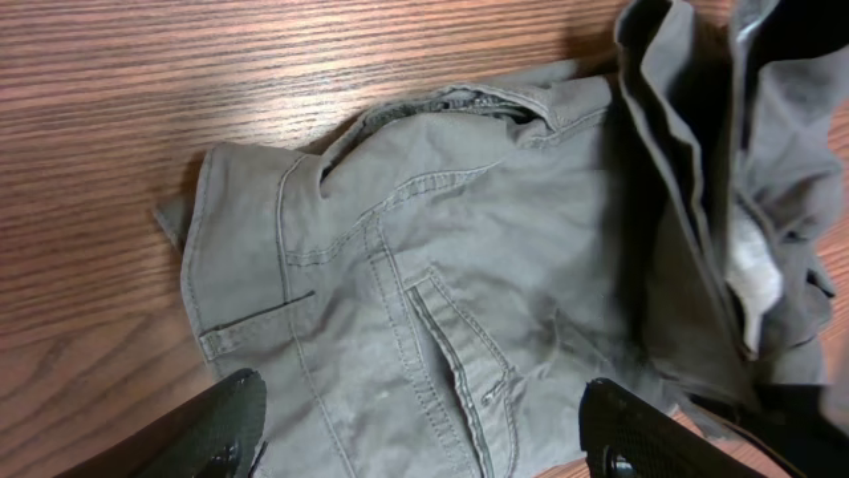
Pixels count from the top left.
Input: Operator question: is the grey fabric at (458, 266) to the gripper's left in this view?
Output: no
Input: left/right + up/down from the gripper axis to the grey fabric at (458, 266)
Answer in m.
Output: right 0.017 meters; down 0.040 meters
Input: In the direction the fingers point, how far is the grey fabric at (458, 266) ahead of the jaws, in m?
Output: about 0.127 meters
